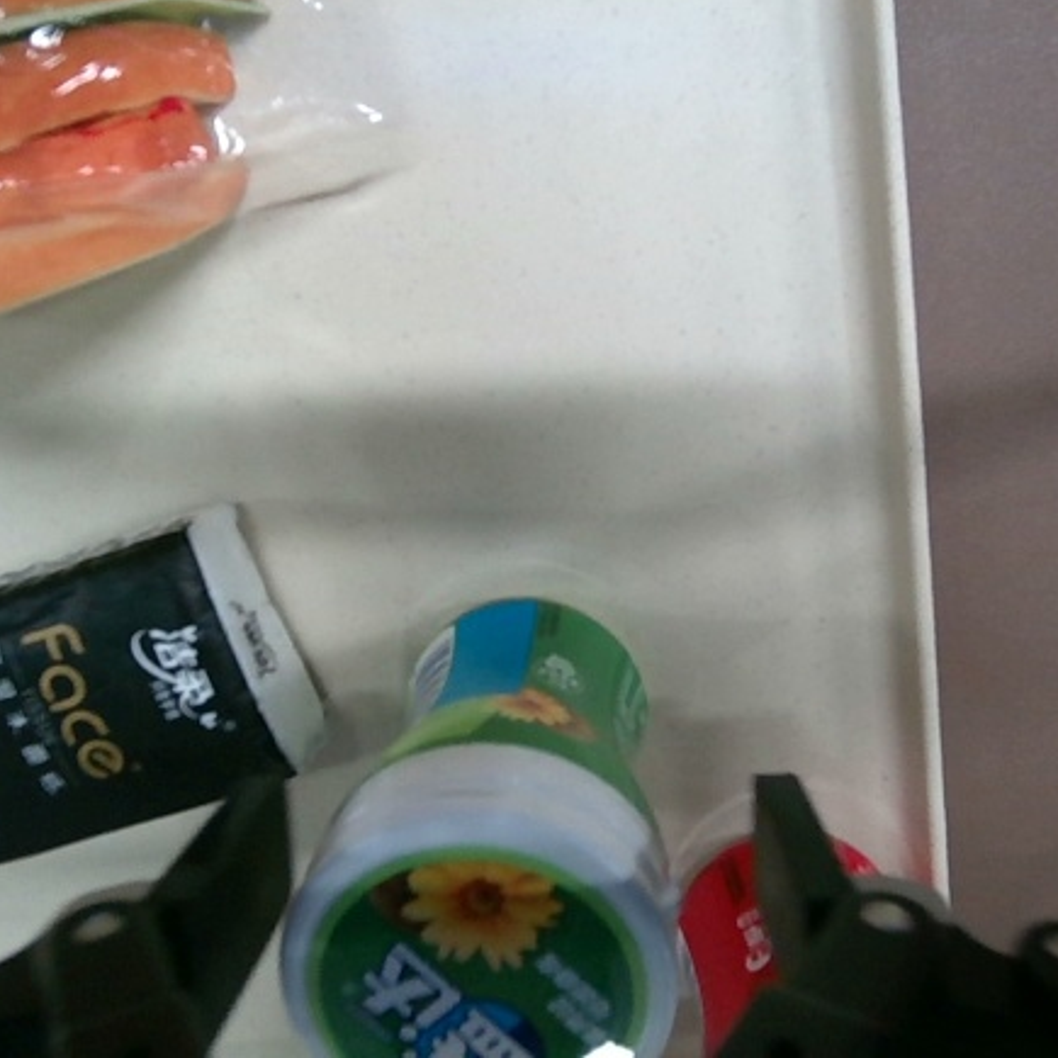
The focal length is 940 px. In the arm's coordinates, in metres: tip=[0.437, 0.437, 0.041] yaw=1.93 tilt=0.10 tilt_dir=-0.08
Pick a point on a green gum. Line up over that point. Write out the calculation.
Green gum: at (507, 867)
Spot straight below the gripper: (528, 797)
Gap right in the image ≈ 0.001 m
Gap up in the image ≈ 0.009 m (measured parallel to the ground, though from here the point appears below the landing spot)
Image right, in the arm's axes = (cos(yaw), sin(yaw)) = (cos(1.93), sin(1.93)) = (-0.352, 0.936)
Image up, in the arm's axes = (-sin(yaw), cos(yaw)) = (-0.936, -0.352)
Move = gap right × image right + gap up × image up = 0.001 × (-0.352, 0.936) + 0.009 × (-0.936, -0.352) = (-0.009, -0.002) m
New position = tip + move = (0.437, 0.437) + (-0.009, -0.002) = (0.428, 0.435) m
Length of the move = √((-0.009)² + (-0.002)²) = 0.009 m
Lined up to begin with (within 0.02 m)? 0.009 < 0.02, so yes
